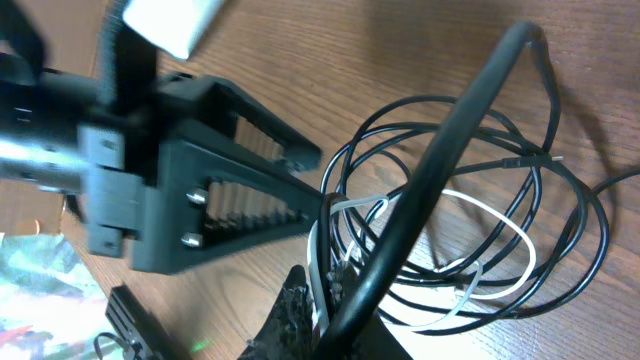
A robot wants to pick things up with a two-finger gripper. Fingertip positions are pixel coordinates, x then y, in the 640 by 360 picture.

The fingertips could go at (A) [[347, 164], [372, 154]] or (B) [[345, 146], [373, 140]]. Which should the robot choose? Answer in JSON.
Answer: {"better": "B", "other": "blocked"}

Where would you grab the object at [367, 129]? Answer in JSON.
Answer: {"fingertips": [[333, 141], [388, 159]]}

